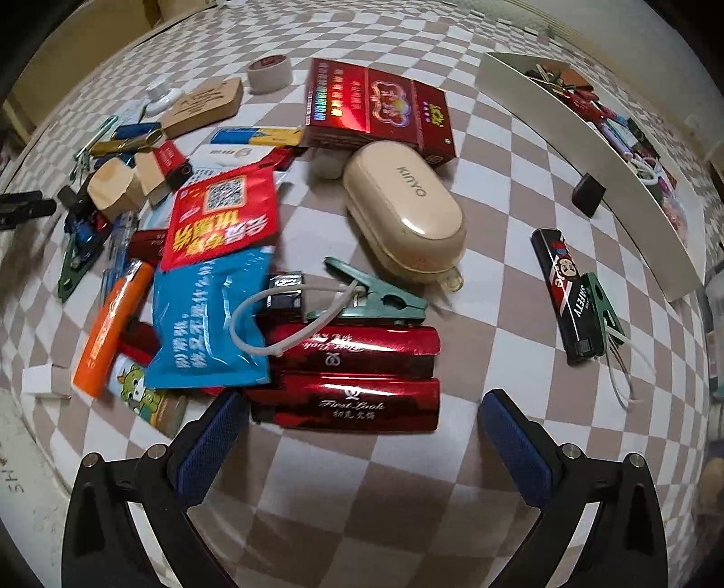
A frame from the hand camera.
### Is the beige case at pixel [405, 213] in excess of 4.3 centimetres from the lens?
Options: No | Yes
Yes

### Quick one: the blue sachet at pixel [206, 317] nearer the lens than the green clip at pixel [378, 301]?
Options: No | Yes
Yes

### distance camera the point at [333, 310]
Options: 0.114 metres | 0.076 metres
0.114 metres

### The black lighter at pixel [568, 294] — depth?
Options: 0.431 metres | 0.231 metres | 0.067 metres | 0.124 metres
0.124 metres

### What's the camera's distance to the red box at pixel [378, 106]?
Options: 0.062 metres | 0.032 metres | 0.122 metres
0.122 metres

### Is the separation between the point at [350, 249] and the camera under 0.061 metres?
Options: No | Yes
No

